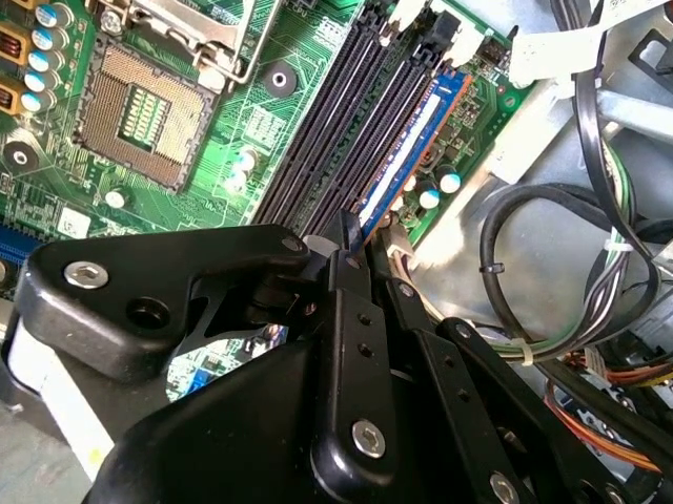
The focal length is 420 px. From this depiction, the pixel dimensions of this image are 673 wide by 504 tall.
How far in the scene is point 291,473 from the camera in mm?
60

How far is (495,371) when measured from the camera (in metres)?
0.104

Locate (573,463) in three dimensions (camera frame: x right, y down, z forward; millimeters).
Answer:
(48, 42, 82)

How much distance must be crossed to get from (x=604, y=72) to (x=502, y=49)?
1.70 inches

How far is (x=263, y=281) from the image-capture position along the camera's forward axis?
103 millimetres

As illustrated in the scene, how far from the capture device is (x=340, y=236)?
14.0 cm

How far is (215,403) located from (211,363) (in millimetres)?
161

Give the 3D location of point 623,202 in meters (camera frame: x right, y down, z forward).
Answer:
(0.098, -0.017, 0.140)

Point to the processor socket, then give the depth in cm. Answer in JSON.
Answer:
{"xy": [143, 110], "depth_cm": 15.1}

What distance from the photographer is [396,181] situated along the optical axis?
0.140 meters

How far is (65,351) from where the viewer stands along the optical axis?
0.216 ft

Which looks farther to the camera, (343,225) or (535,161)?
(535,161)

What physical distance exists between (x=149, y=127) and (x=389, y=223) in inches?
3.84

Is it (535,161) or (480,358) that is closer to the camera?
(480,358)

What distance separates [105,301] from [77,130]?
0.118 meters

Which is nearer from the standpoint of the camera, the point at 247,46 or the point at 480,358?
the point at 480,358

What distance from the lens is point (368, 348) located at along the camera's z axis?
83 mm

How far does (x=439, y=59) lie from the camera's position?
13.1cm

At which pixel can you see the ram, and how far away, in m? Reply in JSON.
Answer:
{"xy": [411, 142], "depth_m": 0.136}
